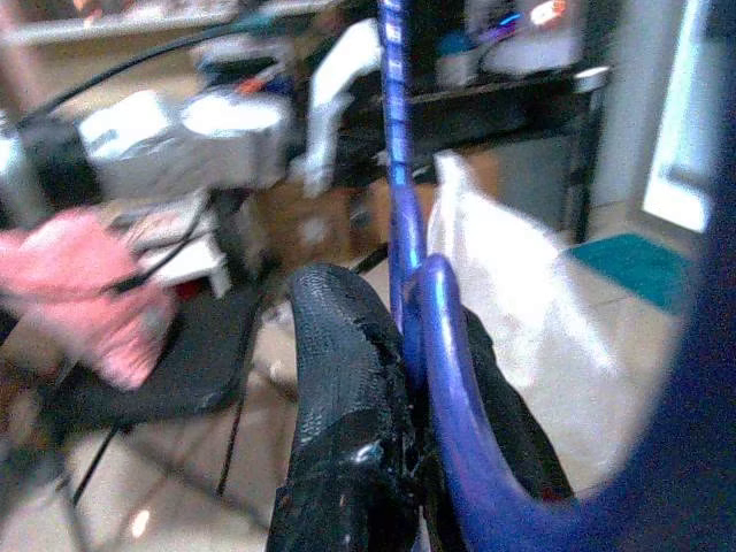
**Question:** What depth would a depth sensor at the camera report for pixel 506,519?
**Answer:** 6.4cm

**Question:** Tell me how far it is between pixel 101,390 and pixel 506,519.
**Answer:** 94.7cm

**Question:** Can you tell if pixel 377,393 is more than 8cm away from the camera?
**Answer:** nope

**Question:** Find the real distance, not the image one, between pixel 377,393 and pixel 259,327.
**Answer:** 94.4cm

**Question:** Between pixel 102,243 and pixel 124,346, how far is it?
**Answer:** 19.2cm

**Question:** What's the camera's distance to pixel 427,334?
**Answer:** 6.7cm

**Question:** How far off is pixel 259,327 from whoever took this picture?
**Answer:** 97.3cm

